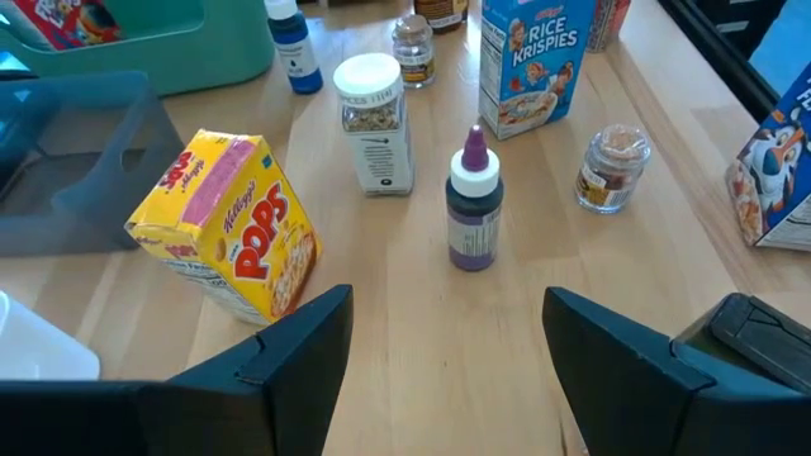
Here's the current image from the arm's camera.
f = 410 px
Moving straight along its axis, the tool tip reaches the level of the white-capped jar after 0.20 metres.
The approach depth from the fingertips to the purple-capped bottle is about 0.14 metres.
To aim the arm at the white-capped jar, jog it 0.03 metres left and 0.03 metres up.
